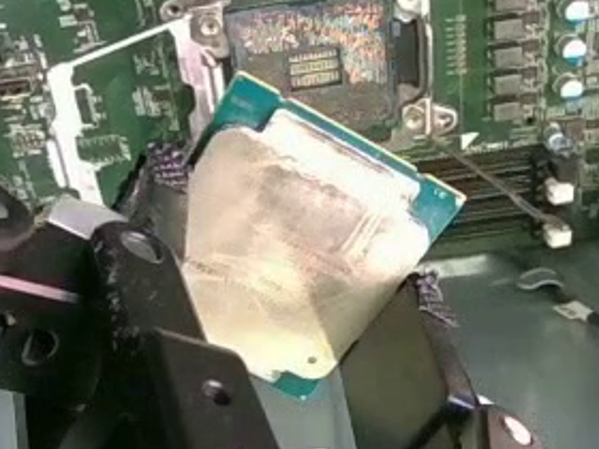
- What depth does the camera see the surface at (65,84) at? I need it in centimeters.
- 27cm
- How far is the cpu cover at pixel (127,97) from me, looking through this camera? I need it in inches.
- 13in
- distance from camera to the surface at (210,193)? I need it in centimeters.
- 14cm
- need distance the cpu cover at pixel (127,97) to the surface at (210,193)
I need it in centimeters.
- 19cm
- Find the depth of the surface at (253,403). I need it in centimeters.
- 9cm
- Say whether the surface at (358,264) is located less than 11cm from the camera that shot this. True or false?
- False
